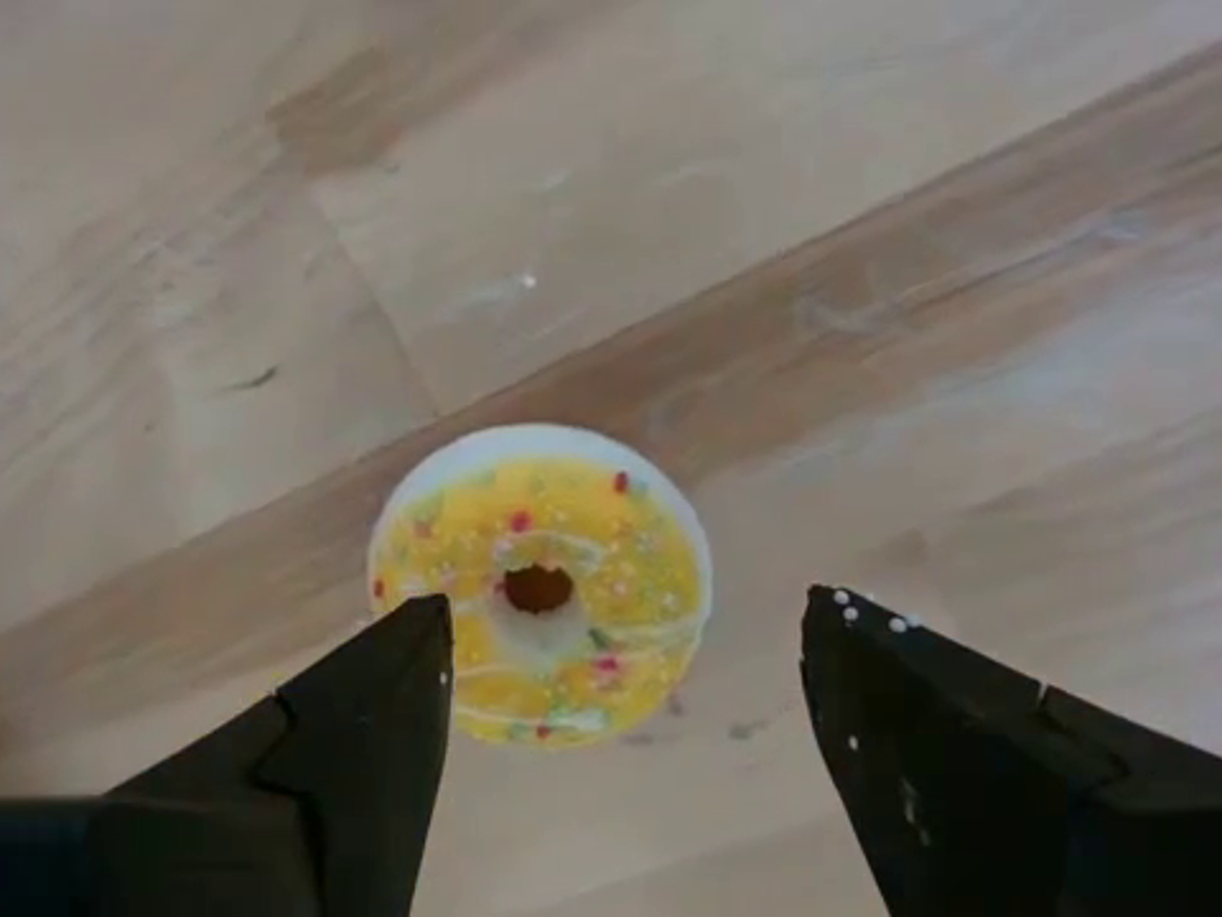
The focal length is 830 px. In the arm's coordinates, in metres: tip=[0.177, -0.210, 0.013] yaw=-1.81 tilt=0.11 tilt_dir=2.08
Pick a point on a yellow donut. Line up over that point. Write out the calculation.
Yellow donut: at (538, 587)
Spot straight below the gripper: (620, 585)
Error right in the image ≈ -0.012 m
Error up in the image ≈ -0.003 m
Image right, in the arm's axes = (cos(yaw), sin(yaw)) = (cos(-1.81), sin(-1.81)) = (-0.237, -0.972)
Image up, in the arm's axes = (-sin(yaw), cos(yaw)) = (0.972, -0.237)
Move = error right * image right + error up * image up = -0.012 * (-0.237, -0.972) + (-0.003) * (0.972, -0.237) = (0.000, 0.012) m
New position = tip + move = (0.177, -0.210) + (0.000, 0.012) = (0.177, -0.198) m
Length of the move = sqrt(0.000^2 + 0.012^2) = 0.012 m
Lined up before moving (within 0.02 m)? 0.012 < 0.02, so yes
